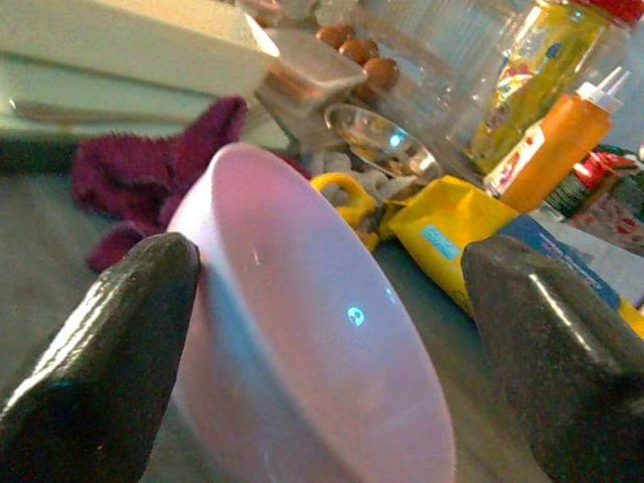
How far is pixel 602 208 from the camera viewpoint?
41.0cm

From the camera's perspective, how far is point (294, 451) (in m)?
0.079

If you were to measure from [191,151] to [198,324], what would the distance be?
153 mm

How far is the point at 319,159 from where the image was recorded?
12.95 inches

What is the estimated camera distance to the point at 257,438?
8.3 cm

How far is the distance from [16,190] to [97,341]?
200mm

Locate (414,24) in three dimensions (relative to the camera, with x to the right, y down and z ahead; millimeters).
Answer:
(148, -350, 670)

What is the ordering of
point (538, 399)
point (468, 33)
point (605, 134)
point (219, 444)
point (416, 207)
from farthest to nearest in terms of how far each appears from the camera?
point (468, 33), point (605, 134), point (416, 207), point (219, 444), point (538, 399)

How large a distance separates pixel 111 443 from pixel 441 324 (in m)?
0.237

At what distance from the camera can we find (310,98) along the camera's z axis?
38.6 centimetres

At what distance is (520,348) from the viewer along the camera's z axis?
73mm

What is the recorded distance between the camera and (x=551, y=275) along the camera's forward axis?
69 millimetres

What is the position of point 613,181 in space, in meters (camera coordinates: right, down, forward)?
(0.291, -0.055, 0.408)

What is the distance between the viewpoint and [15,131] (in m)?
0.208

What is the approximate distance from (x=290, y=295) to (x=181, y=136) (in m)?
0.119

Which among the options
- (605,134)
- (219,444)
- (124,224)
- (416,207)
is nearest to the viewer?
(219,444)

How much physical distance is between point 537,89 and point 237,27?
36.3 cm

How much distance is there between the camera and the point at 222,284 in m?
0.088

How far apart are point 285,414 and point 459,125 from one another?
0.551 metres

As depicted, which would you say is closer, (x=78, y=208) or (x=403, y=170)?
(x=78, y=208)

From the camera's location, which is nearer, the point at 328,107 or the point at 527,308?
the point at 527,308

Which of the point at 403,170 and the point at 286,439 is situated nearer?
the point at 286,439

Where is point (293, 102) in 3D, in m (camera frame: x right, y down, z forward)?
(-0.029, -0.125, 0.378)
